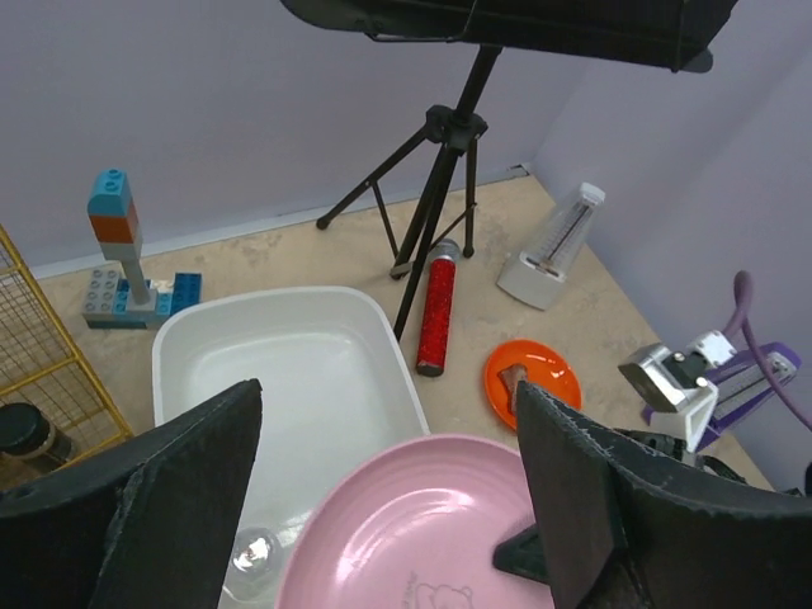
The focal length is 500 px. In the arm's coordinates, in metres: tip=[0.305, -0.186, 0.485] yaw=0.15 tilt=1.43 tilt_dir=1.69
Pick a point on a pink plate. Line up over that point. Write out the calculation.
Pink plate: at (407, 532)
Going straight down, the gripper lands at: (329, 501)
Error right in the picture ≈ 0.050 m
Error up in the picture ≈ -0.010 m
Picture right, in the arm's axes = (cos(yaw), sin(yaw)) = (cos(0.15), sin(0.15)) = (0.989, 0.149)
Picture up, in the arm's axes = (-sin(yaw), cos(yaw)) = (-0.149, 0.989)
Move = error right × picture right + error up × picture up = 0.050 × (0.989, 0.149) + (-0.010) × (-0.149, 0.989) = (0.051, -0.002) m
New position = tip + move = (0.305, -0.186) + (0.051, -0.002) = (0.356, -0.188) m
Distance to move = √(0.051² + (-0.002)²) = 0.051 m
Already lined up (within 0.02 m)? 0.051 ≥ 0.02, so no
